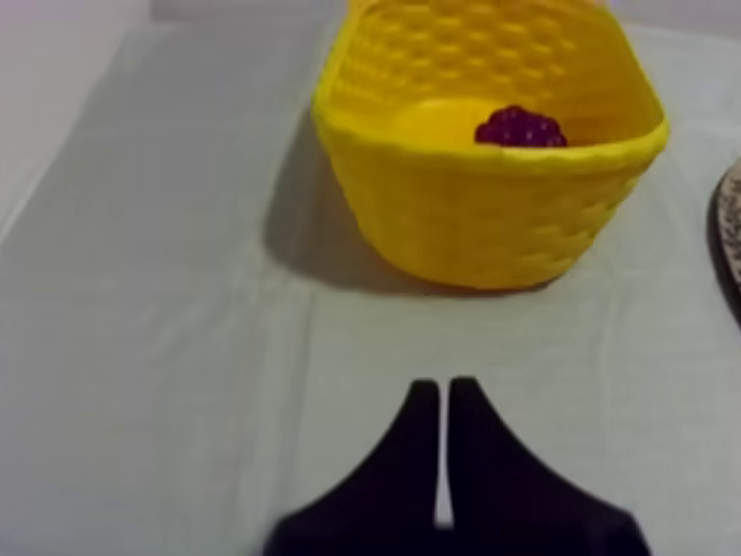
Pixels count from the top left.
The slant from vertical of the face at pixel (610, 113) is 15 degrees.
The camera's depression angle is 50 degrees.
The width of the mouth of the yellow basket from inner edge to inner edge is 0.20 m.
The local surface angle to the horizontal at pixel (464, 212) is 83 degrees.
